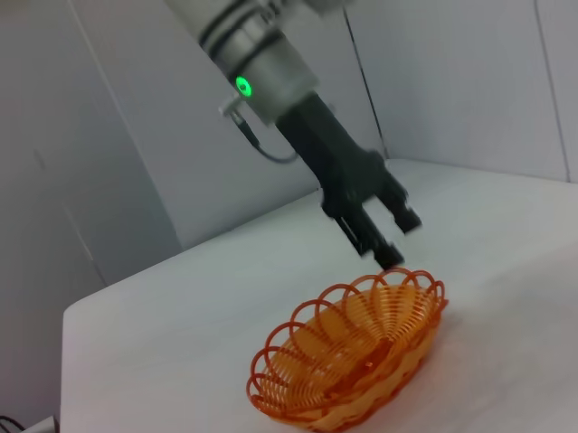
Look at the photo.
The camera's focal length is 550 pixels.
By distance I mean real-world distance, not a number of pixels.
Measured point to point, the point at (43,161) and the point at (270,97) are 82.4 centimetres apart.
The distance separating the point at (40,405) and the point at (289,295) is roughly 84.4 centimetres.
When the point at (270,97) and the point at (53,288) are compared by distance to the camera, the closer is the point at (270,97).
